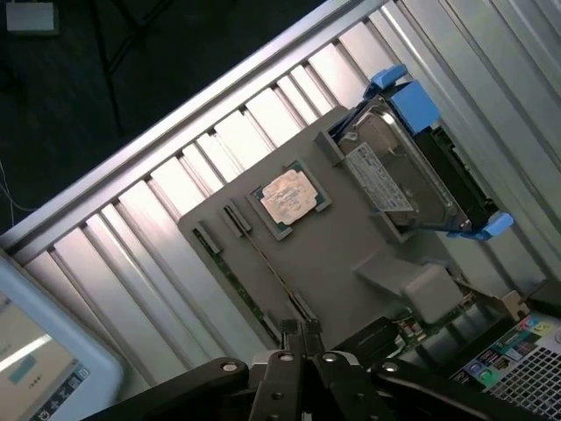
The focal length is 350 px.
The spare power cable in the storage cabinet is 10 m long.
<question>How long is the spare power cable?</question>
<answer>10 m</answer>
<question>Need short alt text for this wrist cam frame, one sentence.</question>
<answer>A gripper hovers over a grey tray of computer parts on a ribbed metal surface.</answer>
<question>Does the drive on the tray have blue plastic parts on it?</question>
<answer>Yes, it does.</answer>
<question>The spot at (154, 94) or the pale screen at (36, 359): which one is farther away from the camera?</question>
<answer>spot at (154, 94)</answer>
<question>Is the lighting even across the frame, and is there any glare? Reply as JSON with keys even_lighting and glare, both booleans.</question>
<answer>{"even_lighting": false, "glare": true}</answer>
